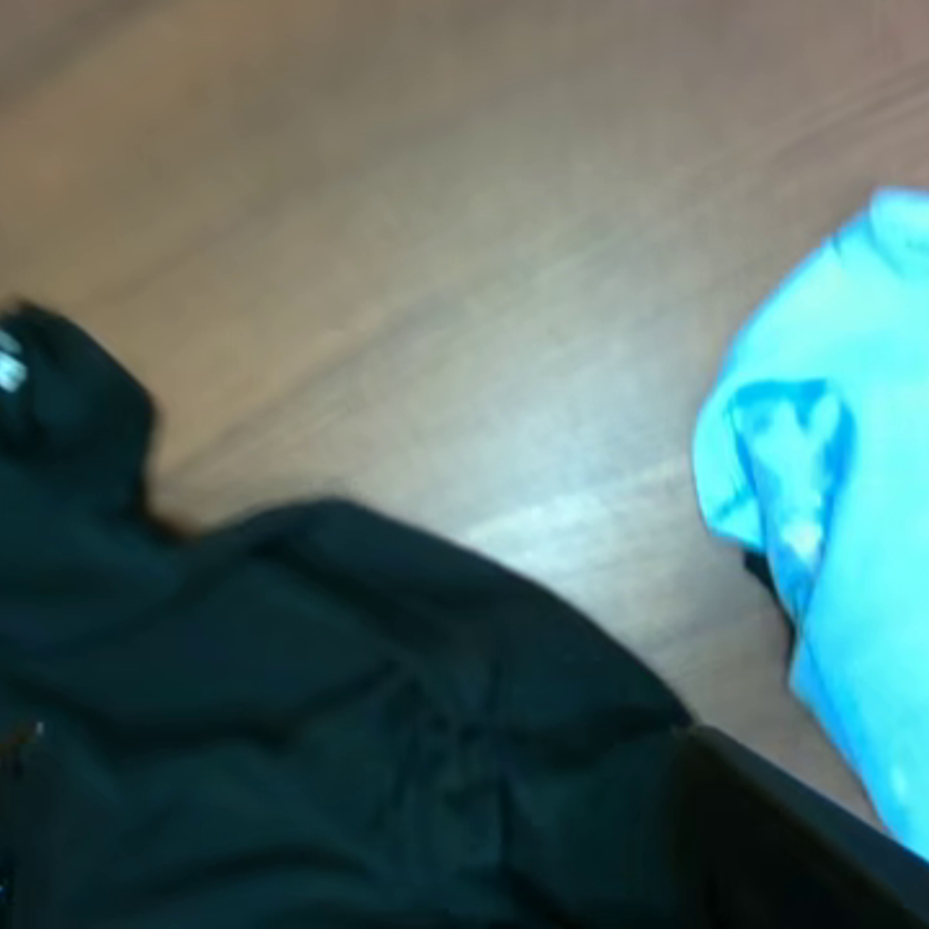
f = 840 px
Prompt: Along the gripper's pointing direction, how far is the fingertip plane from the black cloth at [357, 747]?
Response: Counting only the direction the gripper points, the black cloth at [357, 747] is ahead of the jaw tips by 24cm.

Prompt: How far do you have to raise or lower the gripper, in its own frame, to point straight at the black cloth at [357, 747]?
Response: For the arm to point straight at the black cloth at [357, 747], its up/down shift in the gripper's frame is 23cm down.

